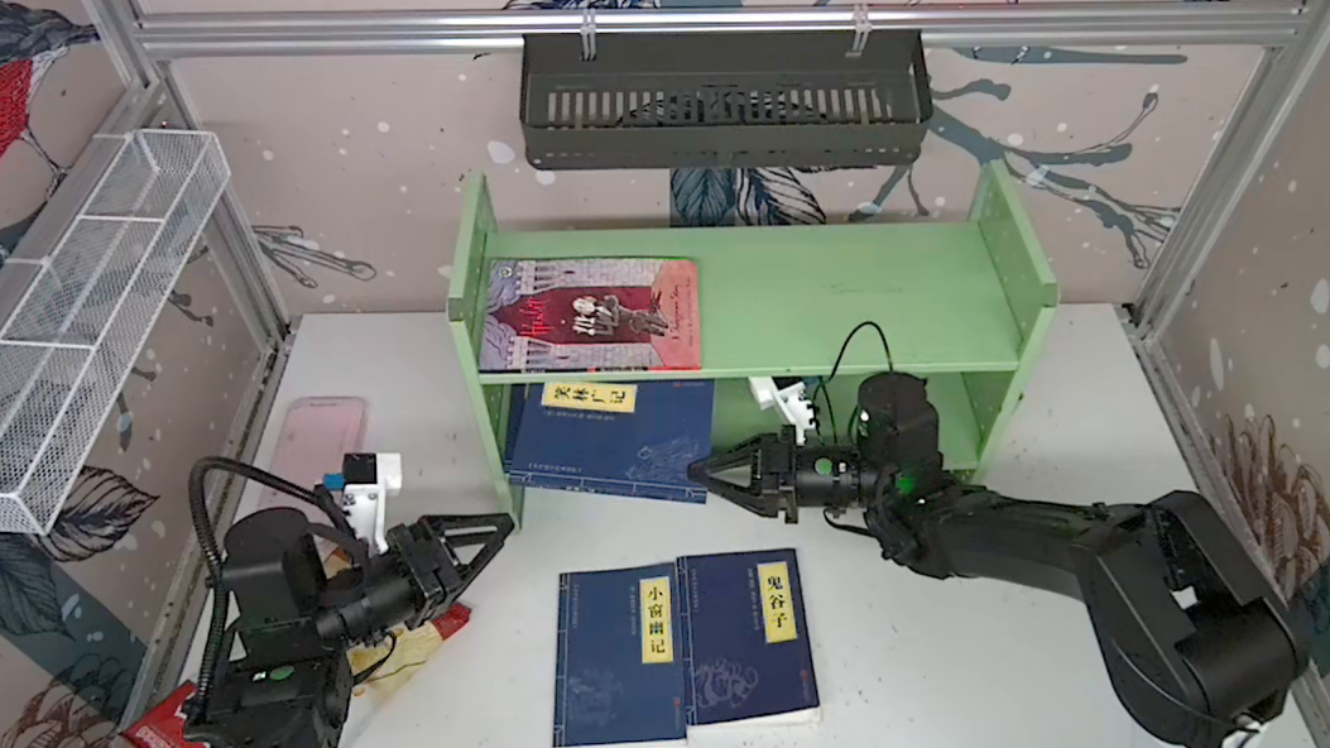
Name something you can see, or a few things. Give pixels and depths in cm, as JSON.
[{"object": "pink Hamlet book", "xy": [541, 313], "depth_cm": 84.1}, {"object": "white wire mesh basket", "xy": [0, 455], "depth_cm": 70.6}, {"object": "black hanging basket", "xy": [627, 108], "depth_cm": 107.2}]
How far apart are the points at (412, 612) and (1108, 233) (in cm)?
96.6
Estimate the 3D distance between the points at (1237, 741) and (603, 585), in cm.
58.1
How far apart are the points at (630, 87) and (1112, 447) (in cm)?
70.4
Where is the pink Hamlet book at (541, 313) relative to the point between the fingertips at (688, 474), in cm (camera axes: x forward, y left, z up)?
-2.1, 13.6, 14.9
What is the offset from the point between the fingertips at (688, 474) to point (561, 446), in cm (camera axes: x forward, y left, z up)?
1.9, 12.2, 2.5
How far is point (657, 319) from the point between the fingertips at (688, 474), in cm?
14.9
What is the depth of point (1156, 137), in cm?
107.3
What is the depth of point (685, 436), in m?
0.878
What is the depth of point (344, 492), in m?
0.746
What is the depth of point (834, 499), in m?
0.815
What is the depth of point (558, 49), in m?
0.929
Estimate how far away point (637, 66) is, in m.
0.942
